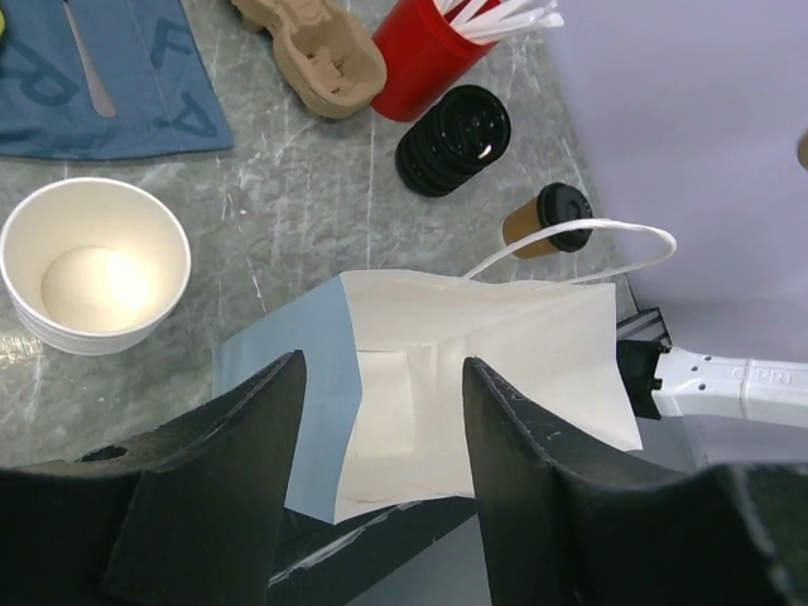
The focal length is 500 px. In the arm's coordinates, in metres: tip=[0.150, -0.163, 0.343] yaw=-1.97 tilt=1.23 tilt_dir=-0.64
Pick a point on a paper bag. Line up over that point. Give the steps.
Paper bag: at (408, 429)
Going straight down, the gripper lands at: (180, 414)
Error right in the image ≈ 0.231 m
Error up in the image ≈ -0.007 m
Image right, in the arm's axes = (cos(yaw), sin(yaw)) = (cos(-1.97), sin(-1.97)) = (-0.389, -0.921)
Image up, in the arm's axes = (-sin(yaw), cos(yaw)) = (0.921, -0.389)
Move = error right × image right + error up × image up = 0.231 × (-0.389, -0.921) + (-0.007) × (0.921, -0.389) = (-0.096, -0.210) m
Goal = tip + move = (0.150, -0.163) + (-0.096, -0.210) = (0.054, -0.373) m
Length of the move = √((-0.096)² + (-0.210)²) = 0.231 m
Lined up to begin with (within 0.02 m)? 0.231 ≥ 0.02, so no
